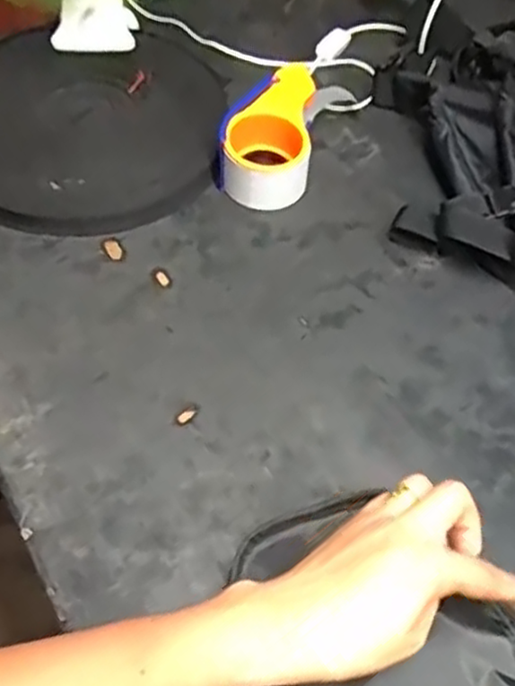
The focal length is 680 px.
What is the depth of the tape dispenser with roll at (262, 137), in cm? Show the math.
Edges: (283, 66), (272, 211)
True span ≈ 14.1 cm
Apparent span = √((283 - 272)² + (211 - 66)²) = 145 px
Depth = focal length · true span / apparent span = 680 · 14.1 / 145 = 66.1 cm
